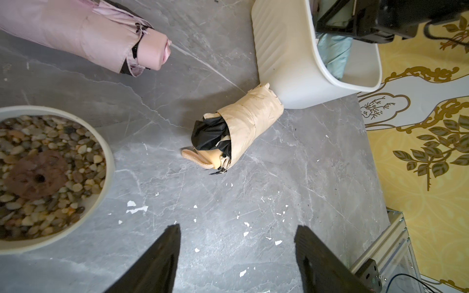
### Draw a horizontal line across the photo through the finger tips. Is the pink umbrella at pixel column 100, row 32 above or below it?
Above

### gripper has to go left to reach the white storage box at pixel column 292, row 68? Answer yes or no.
No

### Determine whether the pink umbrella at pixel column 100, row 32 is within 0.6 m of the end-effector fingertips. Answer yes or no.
Yes

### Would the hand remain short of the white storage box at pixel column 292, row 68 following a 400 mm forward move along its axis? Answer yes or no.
No

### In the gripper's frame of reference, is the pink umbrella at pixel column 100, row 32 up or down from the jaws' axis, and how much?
Up 0.107 m

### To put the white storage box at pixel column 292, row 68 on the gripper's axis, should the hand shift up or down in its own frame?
Up

